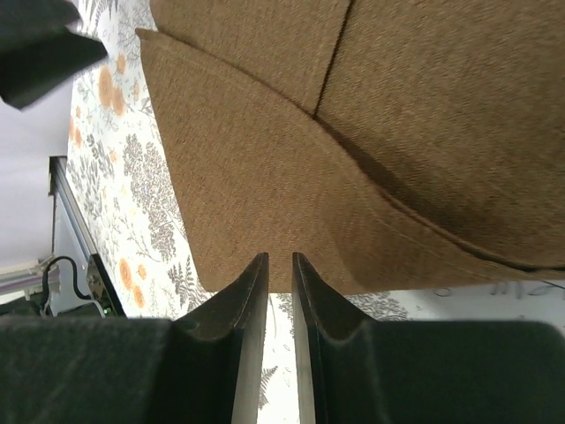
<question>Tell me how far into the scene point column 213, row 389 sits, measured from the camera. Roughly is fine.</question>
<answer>5 centimeters</answer>
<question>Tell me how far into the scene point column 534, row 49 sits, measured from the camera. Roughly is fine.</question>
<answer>11 centimeters</answer>
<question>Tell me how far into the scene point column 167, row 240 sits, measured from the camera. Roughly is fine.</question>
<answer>33 centimeters</answer>
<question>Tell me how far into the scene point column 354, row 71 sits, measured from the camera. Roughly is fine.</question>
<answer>16 centimeters</answer>
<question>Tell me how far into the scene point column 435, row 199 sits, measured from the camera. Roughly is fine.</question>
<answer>14 centimeters</answer>
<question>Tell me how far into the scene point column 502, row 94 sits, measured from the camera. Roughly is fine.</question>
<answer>12 centimeters</answer>
